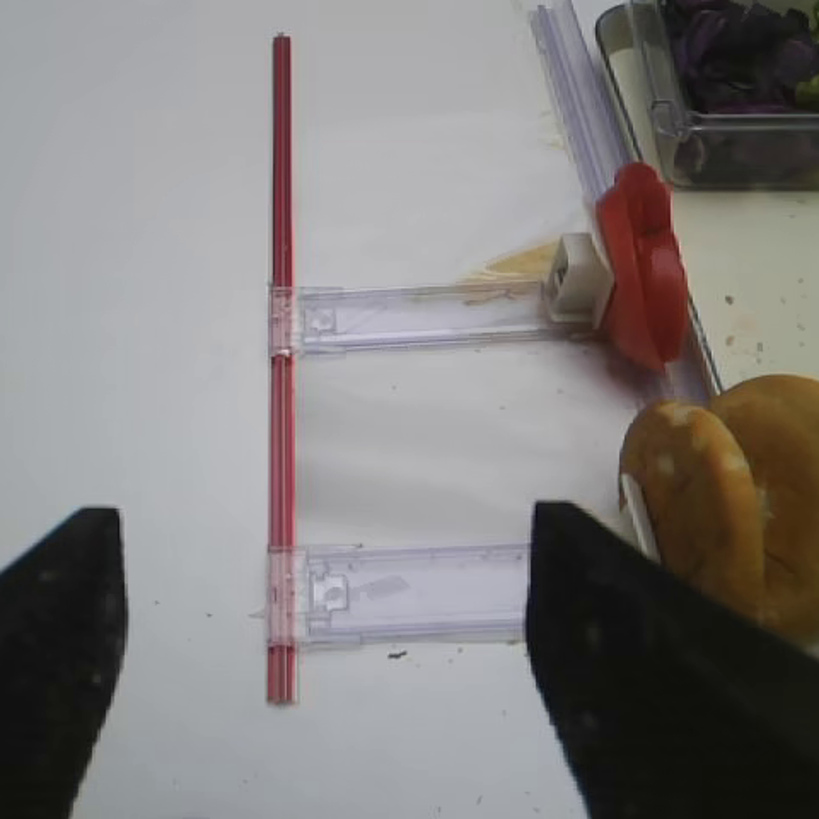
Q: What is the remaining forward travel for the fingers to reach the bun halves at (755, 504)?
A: Estimated 11.2 cm.
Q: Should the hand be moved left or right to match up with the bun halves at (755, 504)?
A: For the bun halves at (755, 504), it's right.
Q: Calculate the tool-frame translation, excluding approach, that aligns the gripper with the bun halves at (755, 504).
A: It's 12.8 cm to the right and 5.7 cm down in the gripper's frame.
